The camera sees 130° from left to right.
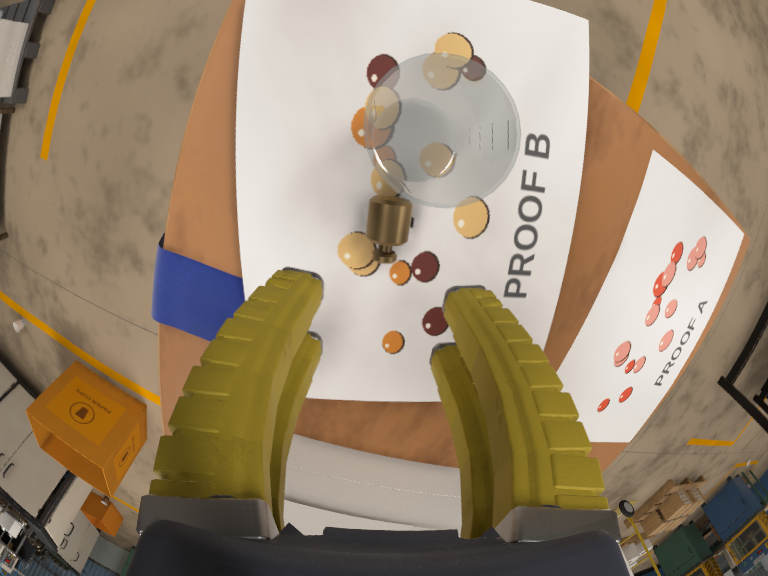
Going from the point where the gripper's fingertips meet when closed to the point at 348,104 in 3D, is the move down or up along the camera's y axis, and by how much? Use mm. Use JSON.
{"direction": "up", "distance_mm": 144}

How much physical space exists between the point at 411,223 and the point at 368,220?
0.031 m

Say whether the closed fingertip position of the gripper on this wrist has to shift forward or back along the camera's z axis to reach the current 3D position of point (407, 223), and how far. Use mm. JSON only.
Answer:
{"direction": "forward", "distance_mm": 74}

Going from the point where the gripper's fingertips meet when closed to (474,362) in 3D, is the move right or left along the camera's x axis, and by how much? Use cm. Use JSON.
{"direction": "right", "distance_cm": 3.2}

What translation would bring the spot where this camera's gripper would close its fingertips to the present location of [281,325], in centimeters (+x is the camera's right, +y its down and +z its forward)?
(-3.1, -0.5, -4.4)

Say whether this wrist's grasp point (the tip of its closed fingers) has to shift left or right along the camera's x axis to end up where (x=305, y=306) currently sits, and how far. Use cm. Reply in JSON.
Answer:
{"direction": "left", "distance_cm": 2.6}

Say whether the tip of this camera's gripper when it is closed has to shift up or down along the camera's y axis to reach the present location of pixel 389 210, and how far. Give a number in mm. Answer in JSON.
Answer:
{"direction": "up", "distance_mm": 66}

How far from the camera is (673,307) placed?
30.5cm

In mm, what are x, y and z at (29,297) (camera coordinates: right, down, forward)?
(-2141, 57, 1229)

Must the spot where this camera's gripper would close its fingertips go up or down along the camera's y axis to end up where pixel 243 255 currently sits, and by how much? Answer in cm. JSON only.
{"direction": "up", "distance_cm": 4.3}

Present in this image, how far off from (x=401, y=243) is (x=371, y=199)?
0.116ft

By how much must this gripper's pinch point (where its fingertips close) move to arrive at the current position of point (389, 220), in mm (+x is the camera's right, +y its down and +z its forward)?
(5, -60, 67)

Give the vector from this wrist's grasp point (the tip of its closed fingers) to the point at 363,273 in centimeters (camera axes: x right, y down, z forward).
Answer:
(-1.4, -2.8, 11.3)

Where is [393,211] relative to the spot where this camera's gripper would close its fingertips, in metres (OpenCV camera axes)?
(0.008, -0.066, 0.065)

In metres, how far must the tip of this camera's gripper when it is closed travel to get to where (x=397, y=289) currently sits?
0.120

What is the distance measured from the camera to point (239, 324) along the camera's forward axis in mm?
97

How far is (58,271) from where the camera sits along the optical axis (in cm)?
117.8

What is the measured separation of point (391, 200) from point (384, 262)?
4.3 centimetres

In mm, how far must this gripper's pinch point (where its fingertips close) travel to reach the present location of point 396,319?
130

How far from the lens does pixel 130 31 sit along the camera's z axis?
79.8 cm
